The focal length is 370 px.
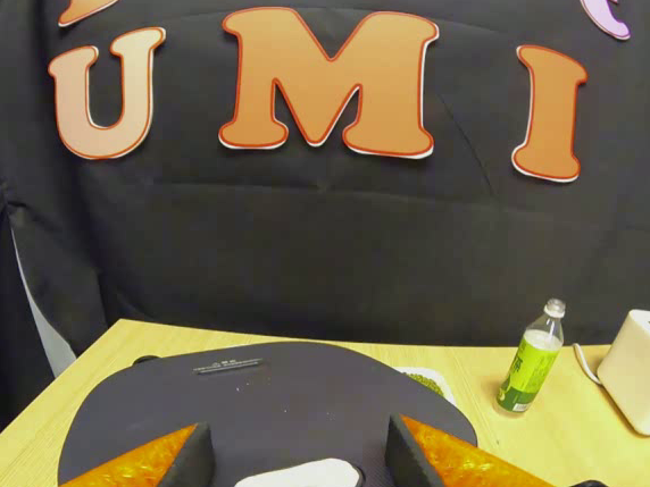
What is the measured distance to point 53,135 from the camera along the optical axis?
2.241 feet

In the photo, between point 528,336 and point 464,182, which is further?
point 464,182

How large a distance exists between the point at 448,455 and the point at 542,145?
0.669 meters

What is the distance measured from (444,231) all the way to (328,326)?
31.8cm

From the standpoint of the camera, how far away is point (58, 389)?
44.7 cm

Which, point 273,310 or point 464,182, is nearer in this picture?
point 464,182

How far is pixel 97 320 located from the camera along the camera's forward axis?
88.4cm

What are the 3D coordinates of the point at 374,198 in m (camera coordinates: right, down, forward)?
(0.087, -0.091, 0.631)

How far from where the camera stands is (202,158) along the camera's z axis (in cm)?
63.4

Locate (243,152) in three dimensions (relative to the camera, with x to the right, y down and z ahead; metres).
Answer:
(-0.141, -0.187, 0.621)

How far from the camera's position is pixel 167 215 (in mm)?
682

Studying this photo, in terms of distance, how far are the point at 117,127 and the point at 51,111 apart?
271mm

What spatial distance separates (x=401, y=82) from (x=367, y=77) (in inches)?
2.27

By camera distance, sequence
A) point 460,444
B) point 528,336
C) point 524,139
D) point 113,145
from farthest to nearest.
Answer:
1. point 113,145
2. point 524,139
3. point 528,336
4. point 460,444

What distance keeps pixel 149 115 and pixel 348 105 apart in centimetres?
37.8

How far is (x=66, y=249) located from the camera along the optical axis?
32.10 inches

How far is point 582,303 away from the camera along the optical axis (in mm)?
669

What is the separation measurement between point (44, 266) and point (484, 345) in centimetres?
115.5

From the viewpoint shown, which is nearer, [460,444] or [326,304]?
[460,444]

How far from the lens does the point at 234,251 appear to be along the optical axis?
0.689 meters

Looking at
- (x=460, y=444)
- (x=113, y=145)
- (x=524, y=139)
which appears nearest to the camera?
(x=460, y=444)

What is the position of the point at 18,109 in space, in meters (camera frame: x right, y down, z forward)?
(-0.761, -0.431, 0.627)

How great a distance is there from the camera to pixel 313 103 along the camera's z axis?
0.579 meters
